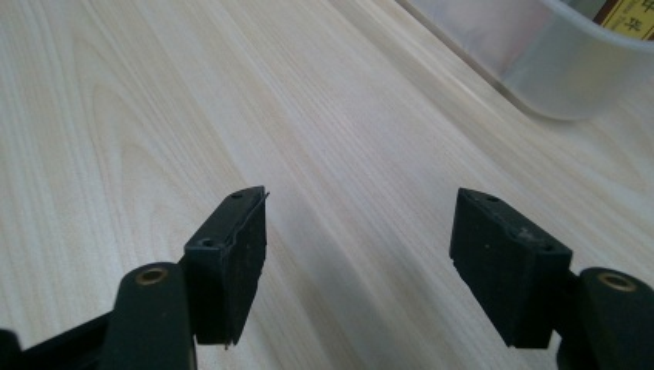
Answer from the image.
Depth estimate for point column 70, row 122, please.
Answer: about 160 millimetres
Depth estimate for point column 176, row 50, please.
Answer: about 177 millimetres
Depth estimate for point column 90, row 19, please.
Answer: about 190 millimetres
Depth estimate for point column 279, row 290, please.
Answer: about 125 millimetres
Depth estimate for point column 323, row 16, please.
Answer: about 183 millimetres
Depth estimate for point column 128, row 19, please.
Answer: about 189 millimetres
